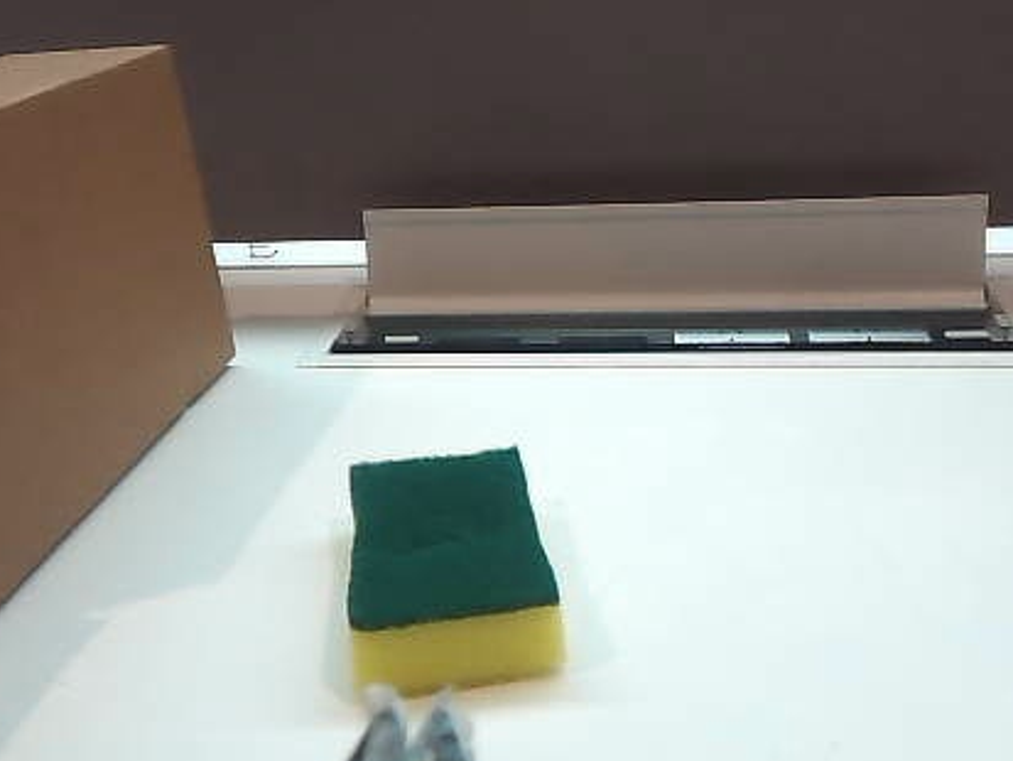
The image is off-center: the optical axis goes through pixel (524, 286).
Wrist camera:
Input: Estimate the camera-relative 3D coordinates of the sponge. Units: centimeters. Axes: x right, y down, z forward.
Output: (-2.5, 9.7, 38.2)
